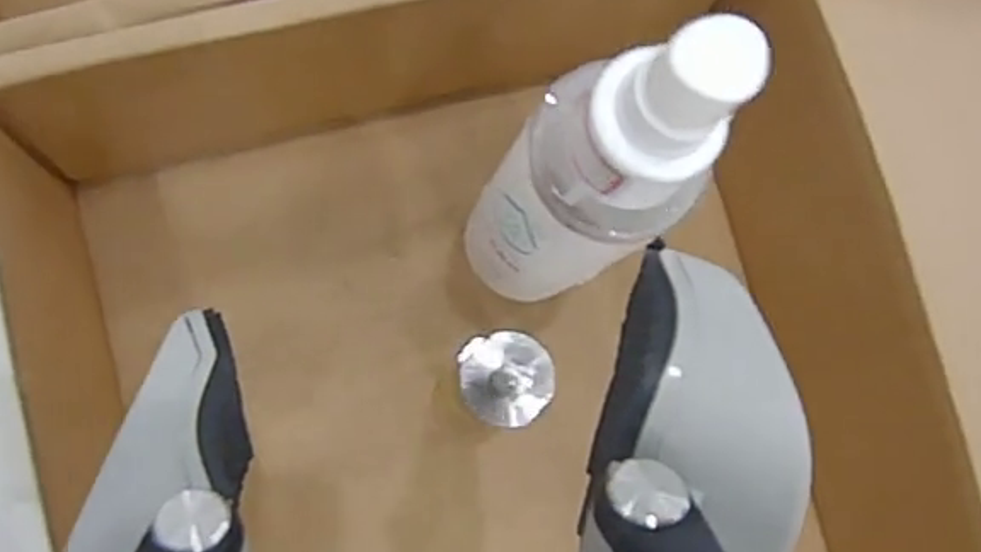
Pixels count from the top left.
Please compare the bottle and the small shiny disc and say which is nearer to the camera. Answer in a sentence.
The bottle is nearer.
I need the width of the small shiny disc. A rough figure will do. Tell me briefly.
0.03 metres wide.
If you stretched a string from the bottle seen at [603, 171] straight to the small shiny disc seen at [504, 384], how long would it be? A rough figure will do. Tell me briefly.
Estimated: 0.10 metres.
